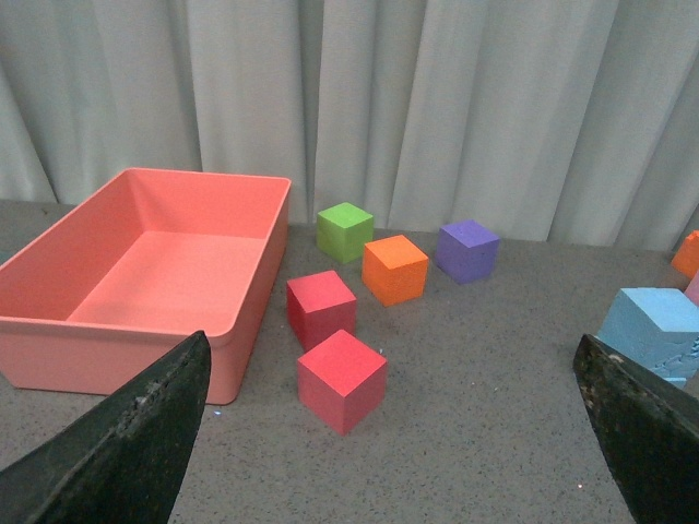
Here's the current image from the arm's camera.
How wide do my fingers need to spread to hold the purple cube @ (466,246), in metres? 0.080 metres
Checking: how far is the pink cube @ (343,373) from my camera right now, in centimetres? 38.5 centimetres
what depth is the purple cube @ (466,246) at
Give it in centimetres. 58.0 centimetres
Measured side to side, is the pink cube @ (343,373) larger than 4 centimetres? Yes
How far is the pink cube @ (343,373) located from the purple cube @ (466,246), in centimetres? 28.1 centimetres
